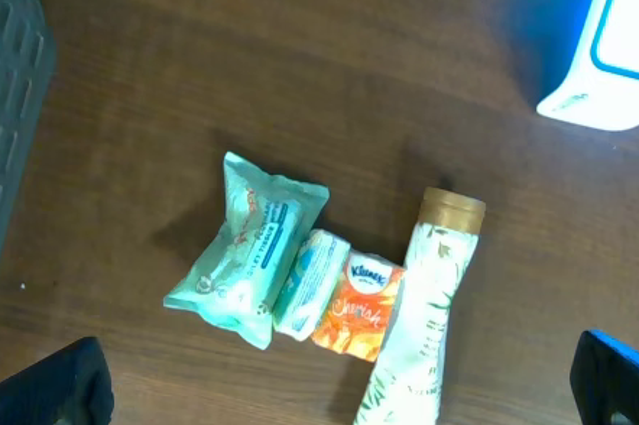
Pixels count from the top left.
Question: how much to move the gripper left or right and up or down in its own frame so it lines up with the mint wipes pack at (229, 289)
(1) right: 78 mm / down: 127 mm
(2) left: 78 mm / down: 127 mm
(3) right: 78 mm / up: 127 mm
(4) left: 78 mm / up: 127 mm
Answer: 2

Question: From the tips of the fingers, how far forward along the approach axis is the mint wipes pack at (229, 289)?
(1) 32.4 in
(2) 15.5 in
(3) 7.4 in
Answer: 3

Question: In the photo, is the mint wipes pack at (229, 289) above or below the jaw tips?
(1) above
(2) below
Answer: 1

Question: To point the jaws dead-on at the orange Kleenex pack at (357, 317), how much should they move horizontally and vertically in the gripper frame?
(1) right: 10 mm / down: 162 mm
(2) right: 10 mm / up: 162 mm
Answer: 1

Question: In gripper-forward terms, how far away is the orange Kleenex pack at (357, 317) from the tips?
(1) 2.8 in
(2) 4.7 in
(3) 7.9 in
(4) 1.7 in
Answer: 3

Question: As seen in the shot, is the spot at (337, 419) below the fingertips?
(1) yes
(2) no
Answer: 1

